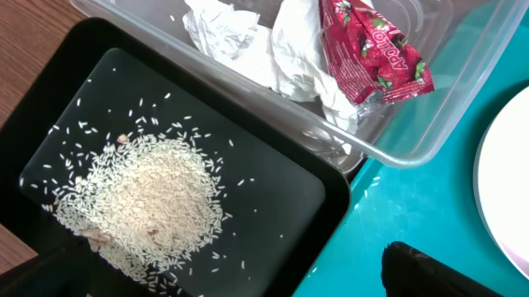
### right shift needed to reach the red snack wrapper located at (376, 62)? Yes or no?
yes

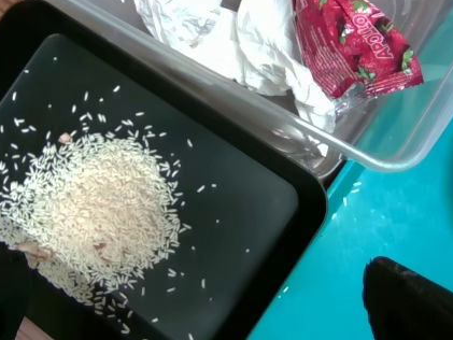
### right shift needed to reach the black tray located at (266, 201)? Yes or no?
yes

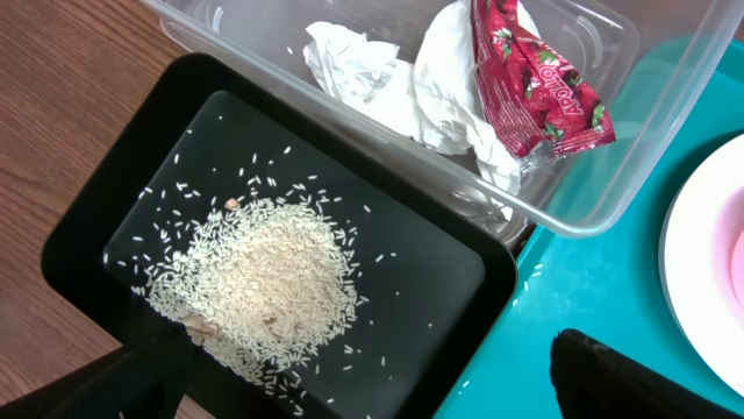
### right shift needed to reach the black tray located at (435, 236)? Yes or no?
yes

